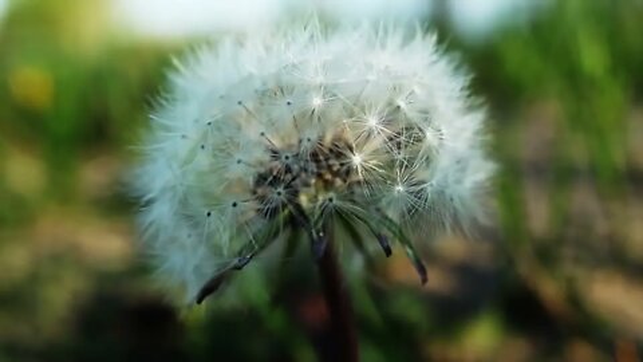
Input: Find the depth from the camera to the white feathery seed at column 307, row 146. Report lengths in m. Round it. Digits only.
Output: 0.18
